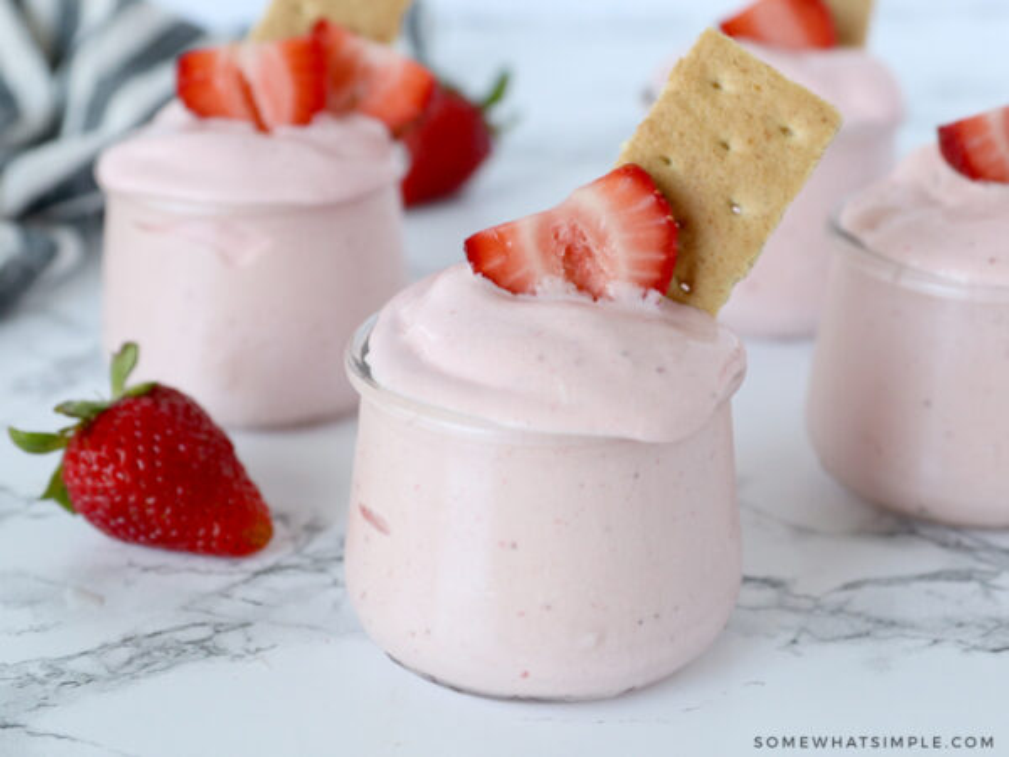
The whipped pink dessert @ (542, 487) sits 40.7 cm from the camera.
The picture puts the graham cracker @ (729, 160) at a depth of 42.4 cm.
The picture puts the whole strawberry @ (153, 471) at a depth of 46.2 cm.
